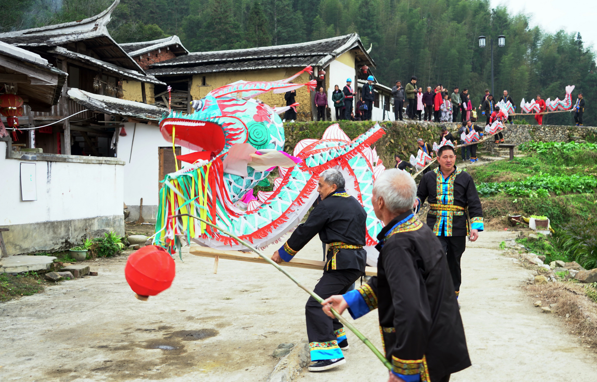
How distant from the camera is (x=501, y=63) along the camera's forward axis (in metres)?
42.3

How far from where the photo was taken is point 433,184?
5273 millimetres

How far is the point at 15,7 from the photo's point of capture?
2620cm

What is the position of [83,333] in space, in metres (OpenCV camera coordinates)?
(-2.30, 1.53, 5.13)

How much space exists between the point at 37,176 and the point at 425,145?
1303cm

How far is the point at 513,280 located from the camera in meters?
6.81

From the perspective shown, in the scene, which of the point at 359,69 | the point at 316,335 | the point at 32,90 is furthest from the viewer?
the point at 359,69

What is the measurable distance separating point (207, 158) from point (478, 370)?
2956 millimetres

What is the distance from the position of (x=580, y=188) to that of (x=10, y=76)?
592 inches

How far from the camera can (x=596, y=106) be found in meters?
44.9

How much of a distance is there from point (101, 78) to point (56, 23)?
47.1 ft

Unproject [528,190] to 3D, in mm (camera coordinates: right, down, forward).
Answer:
(6608, -22, 13758)

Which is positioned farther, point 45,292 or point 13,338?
point 45,292

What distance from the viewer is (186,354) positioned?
4434 mm

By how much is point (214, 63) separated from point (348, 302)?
20716mm

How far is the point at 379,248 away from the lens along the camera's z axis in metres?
2.57

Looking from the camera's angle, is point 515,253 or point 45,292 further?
point 515,253

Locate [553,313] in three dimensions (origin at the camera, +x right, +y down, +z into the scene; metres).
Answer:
(2.78, 1.34, 5.22)

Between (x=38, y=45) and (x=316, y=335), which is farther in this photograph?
(x=38, y=45)

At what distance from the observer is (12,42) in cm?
1284

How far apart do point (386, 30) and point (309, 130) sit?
2722 centimetres

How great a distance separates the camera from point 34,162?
29.8 ft

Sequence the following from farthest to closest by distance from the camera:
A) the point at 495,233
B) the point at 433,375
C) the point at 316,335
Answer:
the point at 495,233 → the point at 316,335 → the point at 433,375
